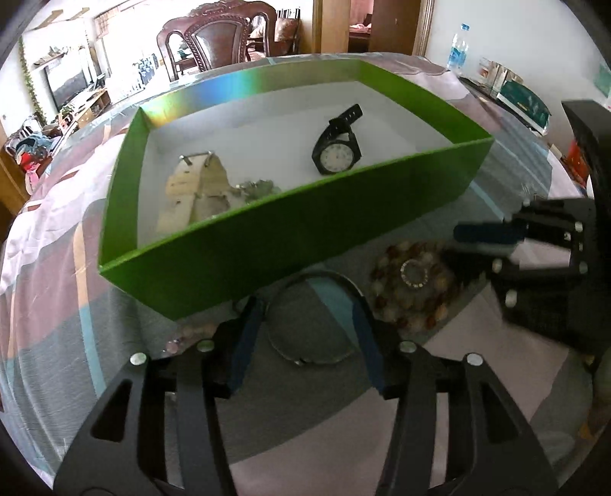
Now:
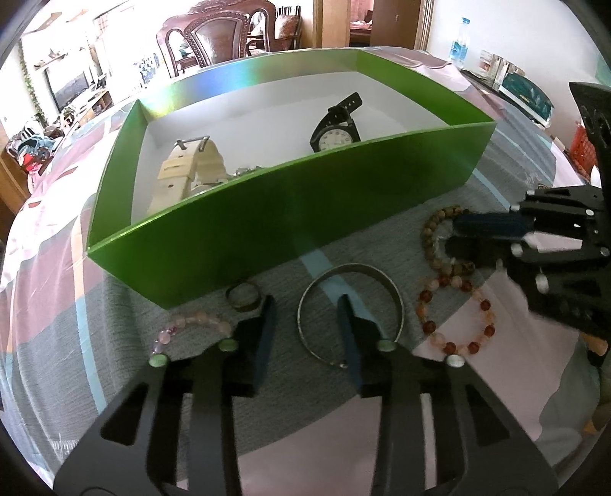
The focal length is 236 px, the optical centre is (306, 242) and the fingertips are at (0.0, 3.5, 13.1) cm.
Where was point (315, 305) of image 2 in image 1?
[317, 315]
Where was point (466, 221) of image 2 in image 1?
[460, 234]
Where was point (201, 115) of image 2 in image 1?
[204, 124]
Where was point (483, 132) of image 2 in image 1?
[481, 148]
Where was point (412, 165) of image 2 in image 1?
[412, 183]
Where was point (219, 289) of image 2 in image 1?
[225, 302]
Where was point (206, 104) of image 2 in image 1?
[208, 113]
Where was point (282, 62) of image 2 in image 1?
[284, 71]
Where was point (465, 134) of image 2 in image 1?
[464, 152]
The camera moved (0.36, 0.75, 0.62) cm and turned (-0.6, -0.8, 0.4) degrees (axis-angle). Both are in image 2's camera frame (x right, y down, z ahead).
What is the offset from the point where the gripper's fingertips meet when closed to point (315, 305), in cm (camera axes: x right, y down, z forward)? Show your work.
Match in image 1: (317, 315)
Lens distortion: small
With the camera's turn undone = (317, 315) rotated by (0.6, 0.8, -0.4) degrees = (321, 312)
Parallax in y = 312 - 305 = 7 px, too small to triangulate
Depth by eye ≈ 12.9 cm
Right of the camera = (x - centre x) * depth / focal length = (315 - 306) * 12.9 / 236 = 0.5 cm
Down from the camera = (y - centre y) * depth / focal length = (305 - 242) * 12.9 / 236 = 3.4 cm
Offset = (right, down, depth) - fingertips = (0.5, 3.4, 12.9) - (0.0, 3.5, 13.1) = (0.5, -0.1, -0.2) cm
Is that point where the fingertips would close? yes
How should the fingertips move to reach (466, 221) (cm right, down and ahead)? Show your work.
Match in image 1: (460, 234)
Lens distortion: too large to triangulate
Depth by eye ≈ 13.1 cm
Right of the camera ≈ 10.7 cm
Down from the camera ≈ -1.4 cm
Offset = (right, down, depth) - fingertips = (10.7, -1.4, 13.1) - (0.0, 3.5, 13.1) = (10.7, -4.9, 0.0) cm
Is that point where the fingertips would close? no
